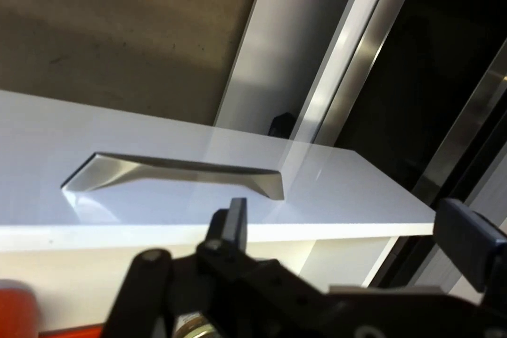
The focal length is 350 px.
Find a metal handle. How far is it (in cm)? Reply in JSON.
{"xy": [175, 172], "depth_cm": 26.4}
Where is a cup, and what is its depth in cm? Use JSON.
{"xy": [0, 314], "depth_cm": 32.8}
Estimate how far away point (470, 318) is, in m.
0.085
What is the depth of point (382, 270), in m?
0.560
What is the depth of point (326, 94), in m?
0.694
